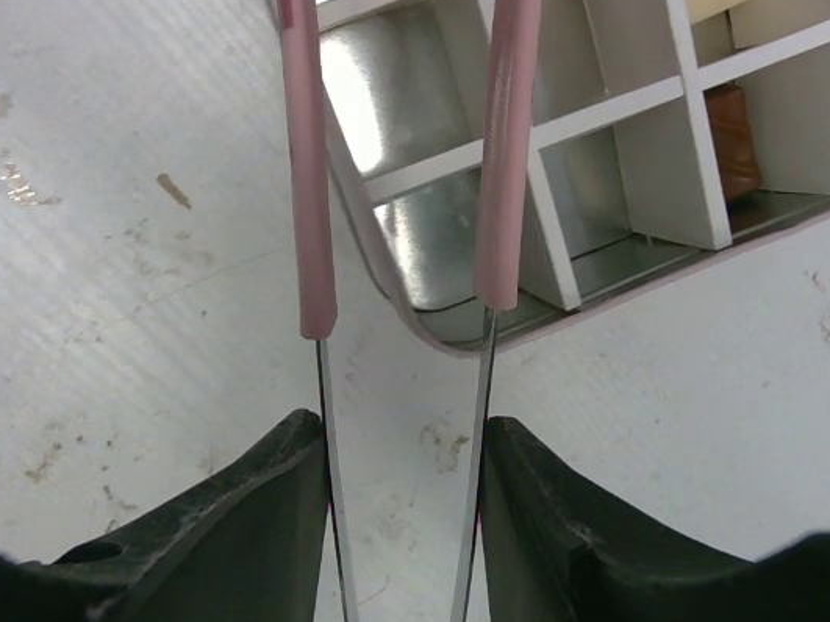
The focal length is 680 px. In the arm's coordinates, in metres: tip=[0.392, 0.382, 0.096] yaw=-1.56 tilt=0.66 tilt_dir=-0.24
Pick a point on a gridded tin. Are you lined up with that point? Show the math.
Gridded tin: pixel (758, 224)
Spot straight below the gripper: (359, 338)
Error right in the image ≈ 0.111 m
Error up in the image ≈ 0.040 m
Image right, in the arm's axes = (cos(yaw), sin(yaw)) = (cos(-1.56), sin(-1.56)) = (0.011, -1.000)
Image up, in the arm's axes = (-sin(yaw), cos(yaw)) = (1.000, 0.011)
Move = error right · image right + error up · image up = 0.111 · (0.011, -1.000) + 0.040 · (1.000, 0.011) = (0.041, -0.111) m
Goal = tip + move = (0.392, 0.382) + (0.041, -0.111) = (0.433, 0.271) m
Distance to move = √(0.041² + (-0.111)²) = 0.118 m
Lined up (within 0.02 m)? 0.118 ≥ 0.02, so no
